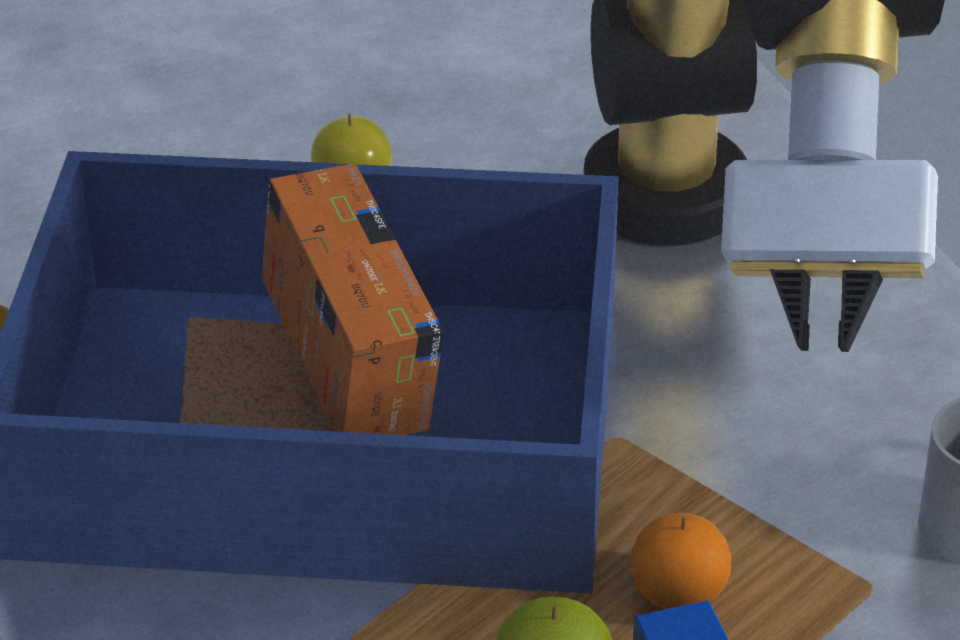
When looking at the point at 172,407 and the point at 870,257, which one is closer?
the point at 870,257

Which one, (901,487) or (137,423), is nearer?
(137,423)

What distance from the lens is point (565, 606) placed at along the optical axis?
1.535 meters

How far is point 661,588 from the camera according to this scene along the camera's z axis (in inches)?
62.73

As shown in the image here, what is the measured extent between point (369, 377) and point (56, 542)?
249 millimetres

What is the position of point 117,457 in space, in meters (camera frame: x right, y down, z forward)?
(-0.231, 0.088, 1.599)

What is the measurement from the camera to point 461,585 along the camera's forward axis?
5.395 ft

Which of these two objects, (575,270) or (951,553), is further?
(575,270)

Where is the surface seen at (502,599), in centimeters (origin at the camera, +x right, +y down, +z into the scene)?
(1.5, 18.2, 163.5)

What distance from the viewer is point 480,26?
2.174 meters

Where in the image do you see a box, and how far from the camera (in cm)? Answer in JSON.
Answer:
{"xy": [350, 303], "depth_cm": 158.0}

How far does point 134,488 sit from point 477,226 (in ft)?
1.146

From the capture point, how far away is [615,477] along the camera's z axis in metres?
1.725

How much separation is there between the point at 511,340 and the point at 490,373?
4.0 centimetres

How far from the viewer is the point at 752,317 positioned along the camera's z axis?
6.106ft

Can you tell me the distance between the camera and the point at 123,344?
1835mm

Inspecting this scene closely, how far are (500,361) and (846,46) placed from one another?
1.322 feet

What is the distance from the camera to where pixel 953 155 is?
345.9 centimetres
